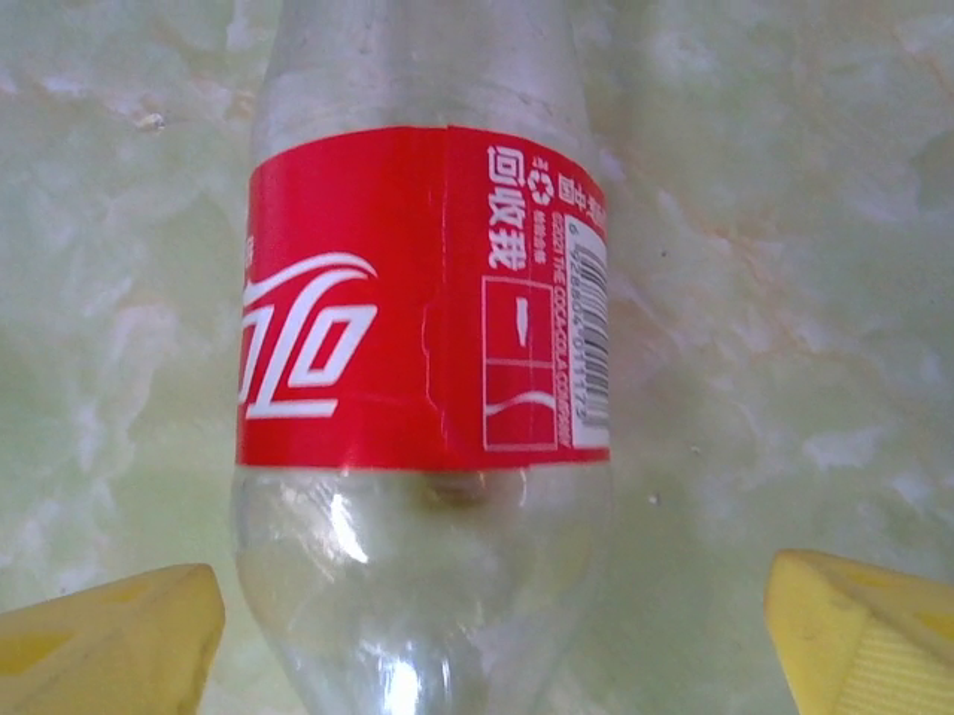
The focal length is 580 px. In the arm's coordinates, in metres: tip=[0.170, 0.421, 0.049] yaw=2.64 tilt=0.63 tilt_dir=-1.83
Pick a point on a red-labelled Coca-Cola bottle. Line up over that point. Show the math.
Red-labelled Coca-Cola bottle: pixel (422, 502)
Where the gripper would land: (520, 552)
Gap right in the image ≈ -0.005 m
Gap up in the image ≈ 0.014 m
Image right, in the arm's axes = (cos(yaw), sin(yaw)) = (cos(2.64), sin(2.64)) = (-0.877, 0.481)
Image up, in the arm's axes = (-sin(yaw), cos(yaw)) = (-0.481, -0.877)
Move = gap right × image right + gap up × image up = -0.005 × (-0.877, 0.481) + 0.014 × (-0.481, -0.877) = (-0.002, -0.015) m
New position = tip + move = (0.170, 0.421) + (-0.002, -0.015) = (0.168, 0.406) m
Distance to move = √((-0.002)² + (-0.015)²) = 0.015 m
Lined up to begin with (within 0.02 m)? 0.015 < 0.02, so yes
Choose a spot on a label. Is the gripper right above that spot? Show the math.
Label: pixel (425, 331)
Where the gripper would land: (520, 552)
Gap right in the image ≈ -0.003 m
Gap up in the image ≈ 0.036 m
Image right, in the arm's axes = (cos(yaw), sin(yaw)) = (cos(2.64), sin(2.64)) = (-0.877, 0.481)
Image up, in the arm's axes = (-sin(yaw), cos(yaw)) = (-0.481, -0.877)
Move = gap right × image right + gap up × image up = -0.003 × (-0.877, 0.481) + 0.036 × (-0.481, -0.877) = (-0.015, -0.033) m
New position = tip + move = (0.170, 0.421) + (-0.015, -0.033) = (0.155, 0.388) m
Distance to move = √((-0.015)² + (-0.033)²) = 0.036 m
Lined up (within 0.02 m)? 0.036 ≥ 0.02, so no
